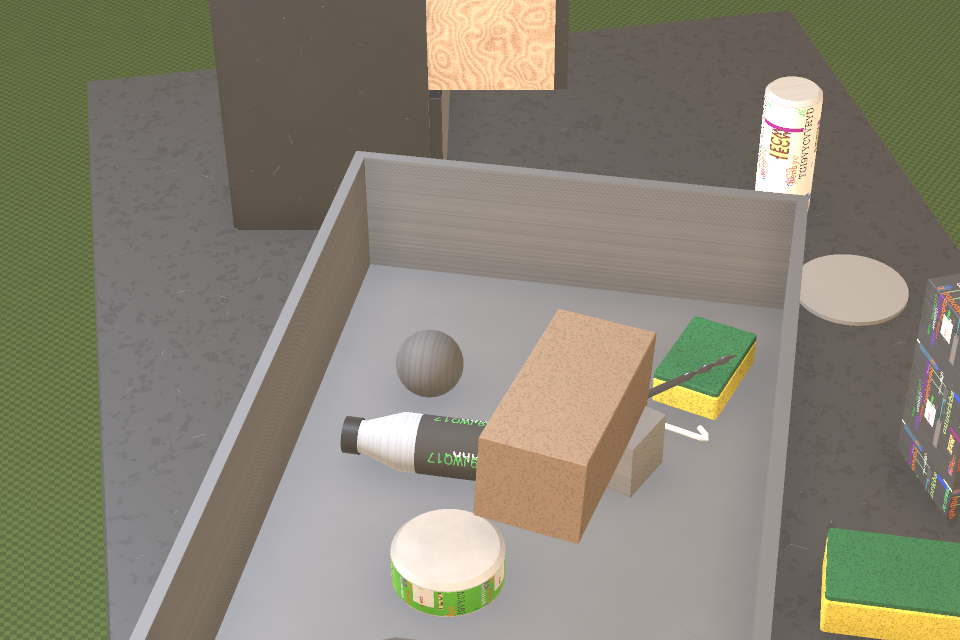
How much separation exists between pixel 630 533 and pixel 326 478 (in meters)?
0.247

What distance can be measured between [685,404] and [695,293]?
0.514ft

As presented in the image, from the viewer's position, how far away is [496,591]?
1.300m

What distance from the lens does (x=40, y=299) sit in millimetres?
3130

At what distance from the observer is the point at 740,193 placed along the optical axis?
1520mm

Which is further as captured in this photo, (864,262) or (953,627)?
(864,262)

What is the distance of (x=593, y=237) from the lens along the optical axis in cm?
157.4

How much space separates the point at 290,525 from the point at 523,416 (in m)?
0.224

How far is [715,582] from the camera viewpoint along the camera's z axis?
1319 mm

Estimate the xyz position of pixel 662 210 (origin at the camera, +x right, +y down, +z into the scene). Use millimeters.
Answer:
(159, -96, 1543)

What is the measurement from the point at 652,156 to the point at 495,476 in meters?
0.620

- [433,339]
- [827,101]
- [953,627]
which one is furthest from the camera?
[827,101]

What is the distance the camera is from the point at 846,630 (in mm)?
1276

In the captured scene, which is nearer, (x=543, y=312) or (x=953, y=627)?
(x=953, y=627)

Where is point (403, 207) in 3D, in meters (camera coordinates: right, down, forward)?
(-0.069, -0.101, 1.594)

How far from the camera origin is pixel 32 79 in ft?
12.274

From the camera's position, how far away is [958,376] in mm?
1312
